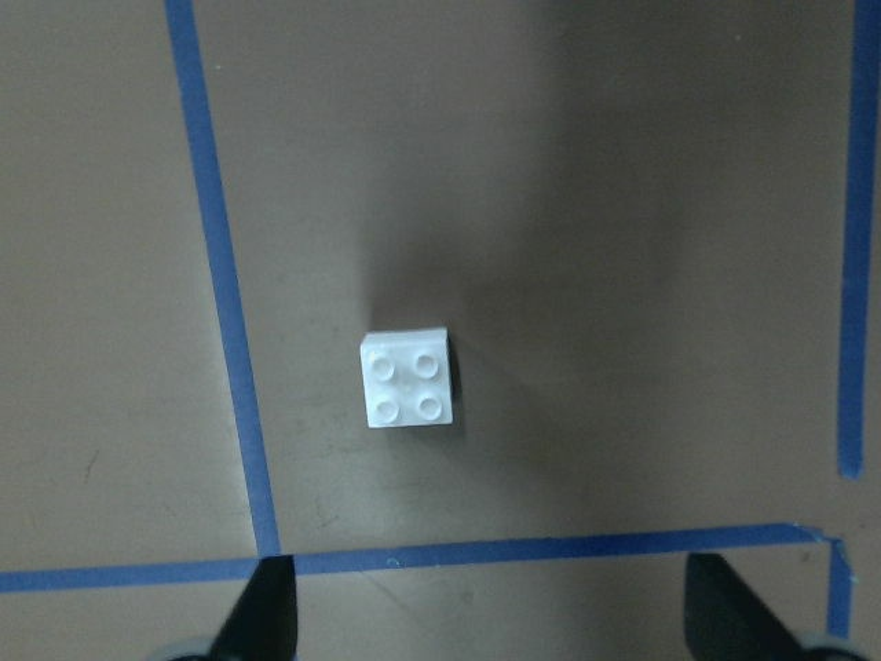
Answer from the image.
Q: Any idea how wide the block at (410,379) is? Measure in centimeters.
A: 3.2
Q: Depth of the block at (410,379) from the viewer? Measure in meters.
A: 0.234
